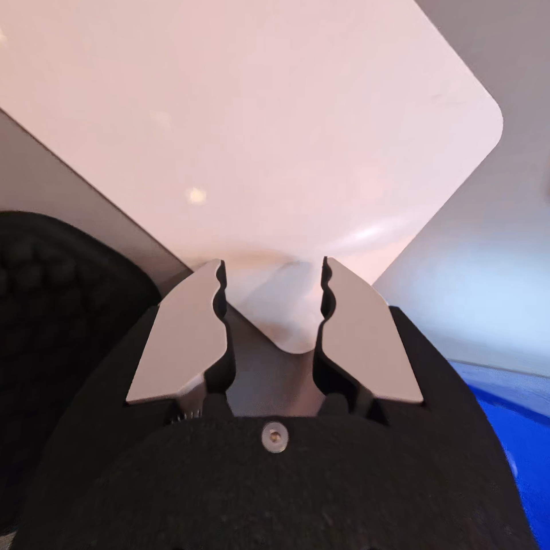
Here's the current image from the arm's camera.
Measured from the camera, point x=285, y=254 is 16 centimetres away.
Seen from the camera, point x=101, y=229 lies at a depth of 14 centimetres.
Point x=511, y=450 appears at a camera distance of 19 centimetres.
A straight line from point x=65, y=351 to point x=511, y=450 would be 33 centimetres long.
Point x=70, y=44 appears at a camera distance of 13 centimetres.
The depth of point x=341, y=211 is 16 centimetres.
The z-distance from the camera to point x=105, y=374 is 7 centimetres.
